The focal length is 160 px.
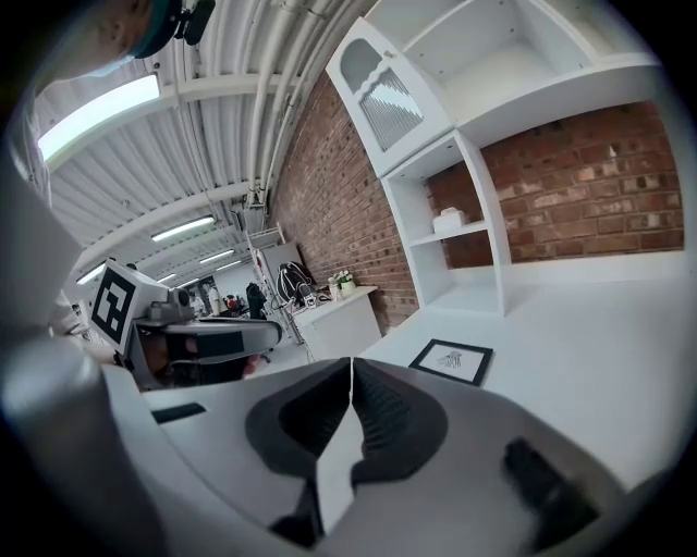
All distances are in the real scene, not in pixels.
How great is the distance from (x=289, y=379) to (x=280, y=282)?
1430 millimetres

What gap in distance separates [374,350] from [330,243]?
4.371 ft

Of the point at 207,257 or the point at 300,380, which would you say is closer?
the point at 300,380

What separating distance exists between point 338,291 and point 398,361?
31.48 inches

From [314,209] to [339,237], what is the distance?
51.2 cm

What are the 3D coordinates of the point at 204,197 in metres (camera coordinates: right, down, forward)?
(-2.396, -1.267, 2.011)

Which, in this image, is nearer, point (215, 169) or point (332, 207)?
point (332, 207)

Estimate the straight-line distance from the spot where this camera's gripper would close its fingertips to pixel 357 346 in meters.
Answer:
1.163

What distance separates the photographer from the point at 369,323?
1.211 m

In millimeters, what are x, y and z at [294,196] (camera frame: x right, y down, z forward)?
(-743, -1039, 1993)

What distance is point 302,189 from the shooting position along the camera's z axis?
1.748 meters

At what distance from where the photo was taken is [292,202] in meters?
2.130

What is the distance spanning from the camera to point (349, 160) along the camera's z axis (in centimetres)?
103.2

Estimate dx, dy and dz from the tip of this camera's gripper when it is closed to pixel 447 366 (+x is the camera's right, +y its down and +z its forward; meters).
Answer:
(0.209, 0.140, 0.185)

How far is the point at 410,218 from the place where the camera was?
0.564 metres

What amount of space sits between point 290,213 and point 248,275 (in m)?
2.730

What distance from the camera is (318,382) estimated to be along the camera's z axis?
7.4 cm

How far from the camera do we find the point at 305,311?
1.213 meters

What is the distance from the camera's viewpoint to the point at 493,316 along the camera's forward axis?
0.374m

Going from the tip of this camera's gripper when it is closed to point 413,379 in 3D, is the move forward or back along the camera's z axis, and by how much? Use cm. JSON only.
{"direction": "back", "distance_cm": 3.4}

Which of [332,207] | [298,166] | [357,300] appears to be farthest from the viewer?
[298,166]

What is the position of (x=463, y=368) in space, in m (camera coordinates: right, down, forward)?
(0.226, 0.189, 0.267)

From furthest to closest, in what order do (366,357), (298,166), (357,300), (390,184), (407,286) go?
(298,166)
(357,300)
(407,286)
(390,184)
(366,357)

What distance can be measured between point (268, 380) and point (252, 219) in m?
4.262

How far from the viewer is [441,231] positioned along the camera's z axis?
54.1 cm

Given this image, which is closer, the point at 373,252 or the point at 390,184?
the point at 390,184

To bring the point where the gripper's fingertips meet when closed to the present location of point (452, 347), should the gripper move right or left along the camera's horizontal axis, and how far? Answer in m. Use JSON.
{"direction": "right", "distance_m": 0.247}
